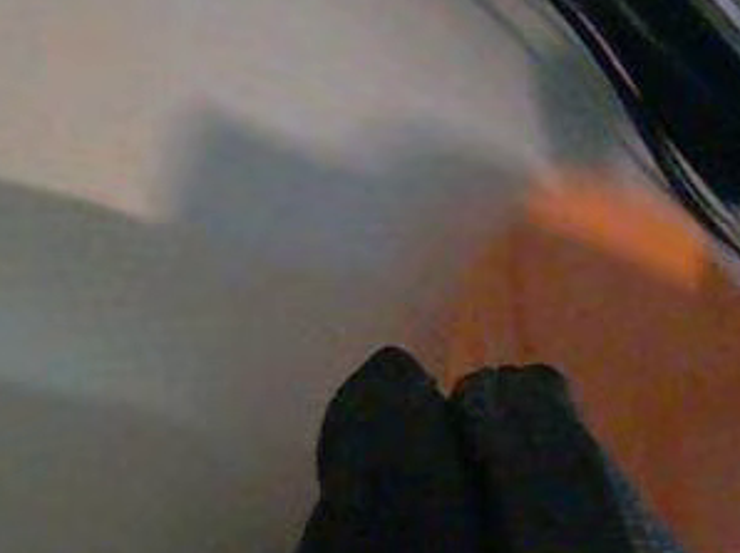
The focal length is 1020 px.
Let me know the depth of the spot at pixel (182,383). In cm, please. 10.4
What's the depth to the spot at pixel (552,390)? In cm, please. 8.2
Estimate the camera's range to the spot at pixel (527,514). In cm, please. 6.7
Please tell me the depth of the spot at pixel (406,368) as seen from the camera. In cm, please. 9.1
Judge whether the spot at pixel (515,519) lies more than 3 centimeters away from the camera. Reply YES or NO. YES
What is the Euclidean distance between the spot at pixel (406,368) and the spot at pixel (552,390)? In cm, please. 1.5
